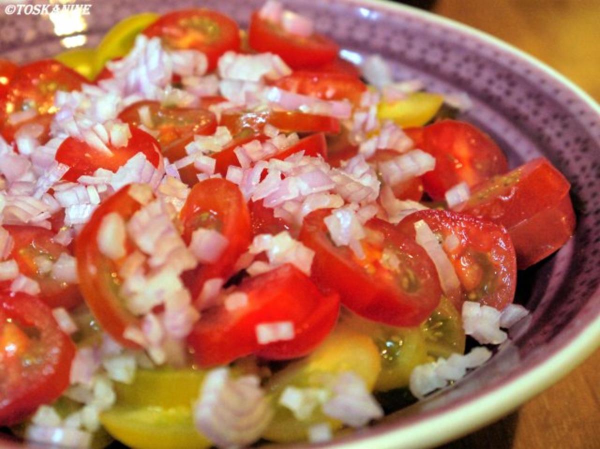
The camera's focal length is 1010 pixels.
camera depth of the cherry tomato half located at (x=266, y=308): 18.7 cm
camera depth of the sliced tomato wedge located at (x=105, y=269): 18.7 cm
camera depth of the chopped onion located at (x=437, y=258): 21.5 cm
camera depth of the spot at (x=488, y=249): 22.1 cm
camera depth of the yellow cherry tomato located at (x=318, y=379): 19.2 cm
